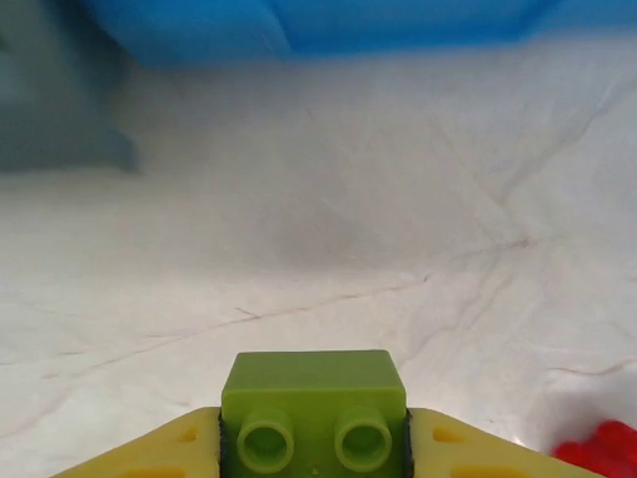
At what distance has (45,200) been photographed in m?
0.169

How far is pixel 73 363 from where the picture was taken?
0.169 meters

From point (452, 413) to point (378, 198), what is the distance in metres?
0.079

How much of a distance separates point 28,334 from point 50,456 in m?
0.044

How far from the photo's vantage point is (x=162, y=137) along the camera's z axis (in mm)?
169

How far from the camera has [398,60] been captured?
0.169 m

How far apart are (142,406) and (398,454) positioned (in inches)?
4.77

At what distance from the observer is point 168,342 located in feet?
0.554

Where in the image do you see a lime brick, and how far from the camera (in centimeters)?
(313, 447), 7.9 centimeters

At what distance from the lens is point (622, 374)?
168 mm

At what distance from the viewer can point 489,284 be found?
6.63 inches

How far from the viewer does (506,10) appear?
128 mm

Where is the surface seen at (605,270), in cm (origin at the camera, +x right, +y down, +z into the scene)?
(9.8, 1.1, 16.8)

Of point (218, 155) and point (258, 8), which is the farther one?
point (218, 155)

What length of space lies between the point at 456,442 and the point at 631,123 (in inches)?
5.72

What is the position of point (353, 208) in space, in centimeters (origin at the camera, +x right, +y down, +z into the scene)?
(1.2, -1.0, 16.9)

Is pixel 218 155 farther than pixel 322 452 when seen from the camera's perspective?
Yes

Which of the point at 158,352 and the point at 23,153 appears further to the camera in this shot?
the point at 158,352
